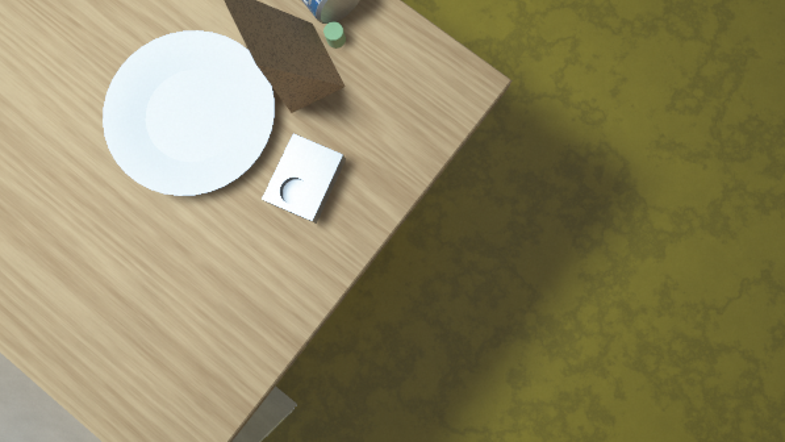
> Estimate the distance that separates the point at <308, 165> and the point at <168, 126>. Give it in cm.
20
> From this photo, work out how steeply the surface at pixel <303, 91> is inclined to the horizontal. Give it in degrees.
90
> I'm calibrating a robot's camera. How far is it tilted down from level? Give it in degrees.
82
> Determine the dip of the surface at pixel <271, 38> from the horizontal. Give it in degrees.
63
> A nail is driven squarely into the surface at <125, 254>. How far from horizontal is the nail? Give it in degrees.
90
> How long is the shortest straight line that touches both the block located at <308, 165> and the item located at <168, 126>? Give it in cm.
3
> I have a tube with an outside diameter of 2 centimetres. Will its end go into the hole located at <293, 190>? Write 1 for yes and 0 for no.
1
